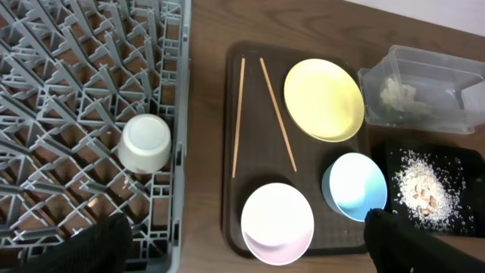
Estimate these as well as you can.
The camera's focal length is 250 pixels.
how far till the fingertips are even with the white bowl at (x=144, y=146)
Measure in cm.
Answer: 19.6
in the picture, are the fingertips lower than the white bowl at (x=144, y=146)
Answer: yes
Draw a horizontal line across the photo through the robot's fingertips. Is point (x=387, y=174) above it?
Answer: yes
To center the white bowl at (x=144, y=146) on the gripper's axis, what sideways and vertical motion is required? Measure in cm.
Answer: 12.4 left, 7.2 down
